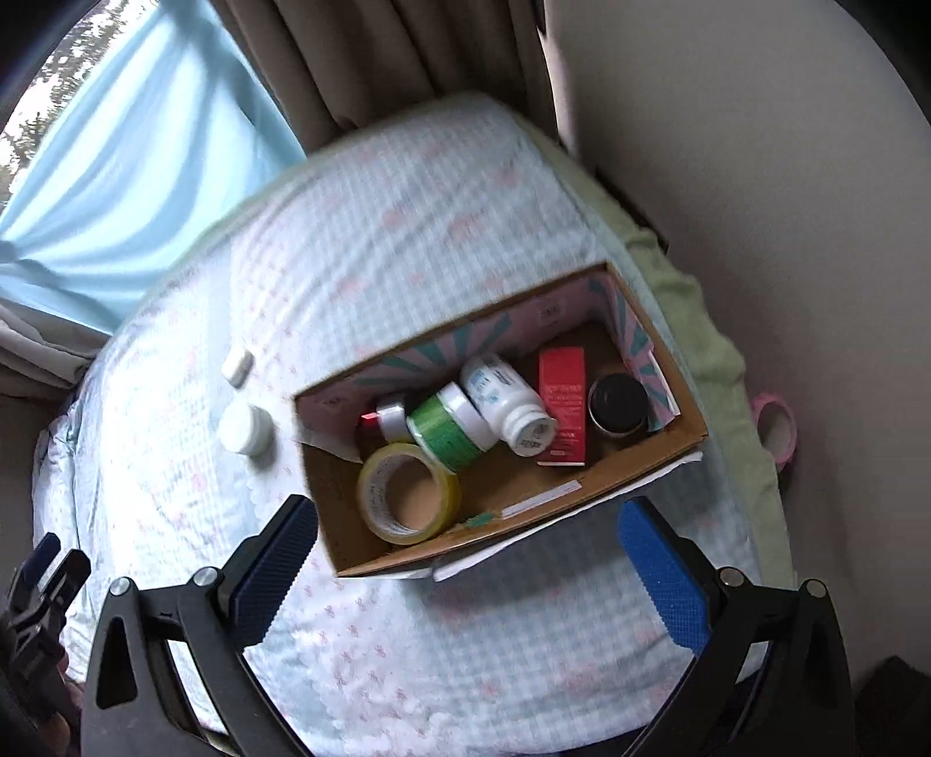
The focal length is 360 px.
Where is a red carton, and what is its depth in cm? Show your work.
Location: (560, 364)
Edge pixels: (561, 465), (562, 348)
Span in the image = sqrt((562 - 561)^2 + (465 - 348)^2) = 117 px
Physical span ≈ 10.4 cm
Depth = focal length * physical span / span in the image = 360 * 10.4 / 117 = 32.0 cm
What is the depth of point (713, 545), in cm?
26.2
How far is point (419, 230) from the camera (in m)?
0.438
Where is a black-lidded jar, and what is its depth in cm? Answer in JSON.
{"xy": [618, 403], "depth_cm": 28.5}
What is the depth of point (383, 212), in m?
0.462
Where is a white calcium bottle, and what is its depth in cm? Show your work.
Location: (505, 400)
Edge pixels: (486, 420), (530, 387)
Span in the image = sqrt((530 - 486)^2 + (420 - 387)^2) = 55 px
Physical span ≈ 4.5 cm
Depth = focal length * physical span / span in the image = 360 * 4.5 / 55 = 29.5 cm
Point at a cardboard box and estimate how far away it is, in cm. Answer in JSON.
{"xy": [589, 308], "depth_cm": 32.6}
